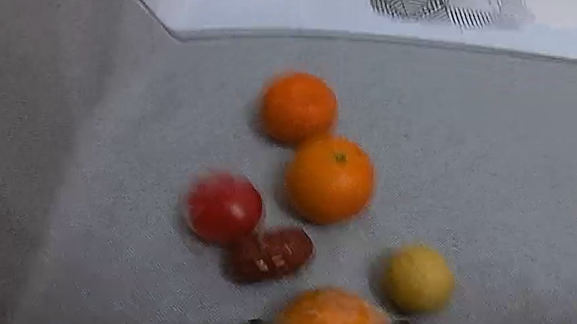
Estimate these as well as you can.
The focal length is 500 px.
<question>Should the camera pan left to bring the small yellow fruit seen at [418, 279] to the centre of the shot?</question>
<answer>no</answer>
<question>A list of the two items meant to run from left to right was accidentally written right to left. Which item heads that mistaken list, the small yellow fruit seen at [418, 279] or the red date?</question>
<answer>the small yellow fruit</answer>
